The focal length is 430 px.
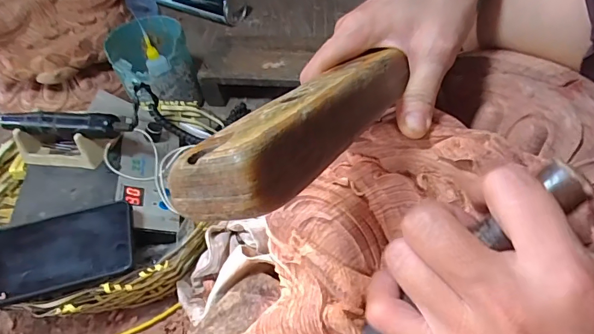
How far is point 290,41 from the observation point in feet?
2.128

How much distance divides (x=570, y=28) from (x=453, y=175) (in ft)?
0.391

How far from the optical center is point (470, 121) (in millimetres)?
276

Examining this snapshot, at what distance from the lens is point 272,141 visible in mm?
137

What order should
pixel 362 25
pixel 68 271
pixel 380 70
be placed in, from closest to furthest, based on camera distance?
1. pixel 380 70
2. pixel 362 25
3. pixel 68 271

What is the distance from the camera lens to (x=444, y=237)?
6.17 inches

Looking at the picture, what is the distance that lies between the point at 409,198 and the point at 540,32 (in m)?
0.135

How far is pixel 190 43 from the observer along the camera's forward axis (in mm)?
712

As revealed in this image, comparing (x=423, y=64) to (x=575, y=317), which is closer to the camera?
(x=575, y=317)

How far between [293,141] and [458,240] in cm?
7.1

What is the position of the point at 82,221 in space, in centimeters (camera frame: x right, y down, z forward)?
(-20.4, 5.1, 40.7)

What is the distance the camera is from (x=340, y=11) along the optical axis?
0.848 m

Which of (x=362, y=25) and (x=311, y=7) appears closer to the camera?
(x=362, y=25)

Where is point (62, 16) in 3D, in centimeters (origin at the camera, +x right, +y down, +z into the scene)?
(-31.7, -20.4, 57.2)

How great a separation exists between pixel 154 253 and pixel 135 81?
240 mm

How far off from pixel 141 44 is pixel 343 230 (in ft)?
1.566

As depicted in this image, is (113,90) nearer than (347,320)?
No

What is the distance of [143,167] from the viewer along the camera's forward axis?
48.4 centimetres

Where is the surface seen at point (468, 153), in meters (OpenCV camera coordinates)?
(0.088, -0.007, 0.218)

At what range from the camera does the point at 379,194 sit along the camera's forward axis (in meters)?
0.262

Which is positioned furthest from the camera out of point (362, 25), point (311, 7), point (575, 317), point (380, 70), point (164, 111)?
point (311, 7)

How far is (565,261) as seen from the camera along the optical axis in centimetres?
14.3

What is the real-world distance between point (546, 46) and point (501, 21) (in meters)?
0.033
